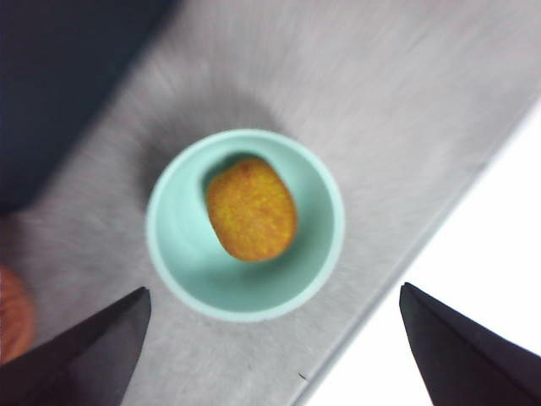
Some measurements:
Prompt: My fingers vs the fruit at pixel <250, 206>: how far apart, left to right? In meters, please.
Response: Roughly 0.018 m left for the fruit at pixel <250, 206>.

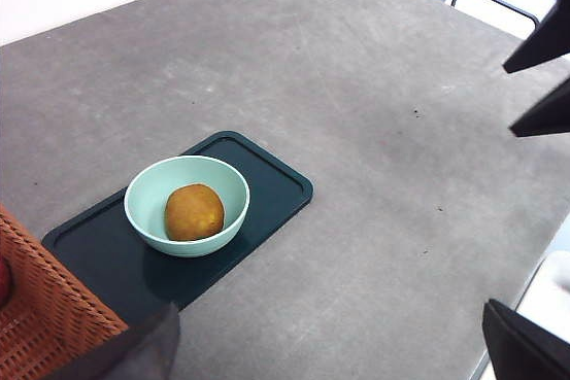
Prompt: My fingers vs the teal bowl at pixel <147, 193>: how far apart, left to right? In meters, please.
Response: Roughly 0.196 m left for the teal bowl at pixel <147, 193>.

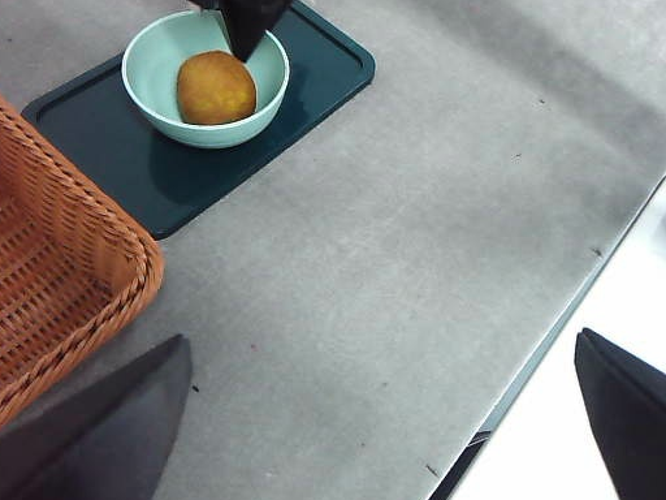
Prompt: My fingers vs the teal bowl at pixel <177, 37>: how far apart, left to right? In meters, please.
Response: Roughly 0.167 m left for the teal bowl at pixel <177, 37>.

